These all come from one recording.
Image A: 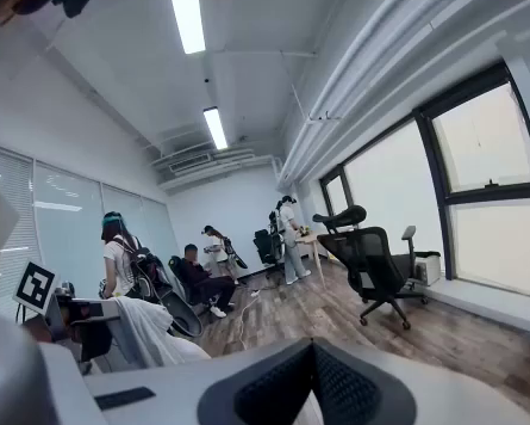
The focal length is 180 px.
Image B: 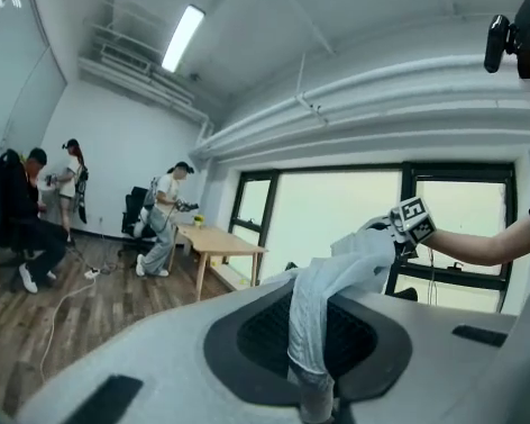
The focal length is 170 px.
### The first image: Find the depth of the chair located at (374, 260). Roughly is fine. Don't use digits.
Three feet.

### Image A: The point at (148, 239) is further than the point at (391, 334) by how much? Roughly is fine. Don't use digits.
Seven feet.

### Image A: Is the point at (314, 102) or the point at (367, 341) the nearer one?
The point at (367, 341).

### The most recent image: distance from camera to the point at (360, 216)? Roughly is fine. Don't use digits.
Five feet.

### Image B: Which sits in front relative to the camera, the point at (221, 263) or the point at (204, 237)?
The point at (204, 237).

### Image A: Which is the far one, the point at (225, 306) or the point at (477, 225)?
The point at (225, 306).

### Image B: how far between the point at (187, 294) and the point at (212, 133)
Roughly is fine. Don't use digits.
Ten feet.

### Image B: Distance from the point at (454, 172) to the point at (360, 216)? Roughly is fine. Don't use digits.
Three feet.

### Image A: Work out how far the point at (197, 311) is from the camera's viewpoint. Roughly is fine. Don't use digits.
Nine feet.

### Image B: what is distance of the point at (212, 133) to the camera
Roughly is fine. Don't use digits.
Eleven feet.

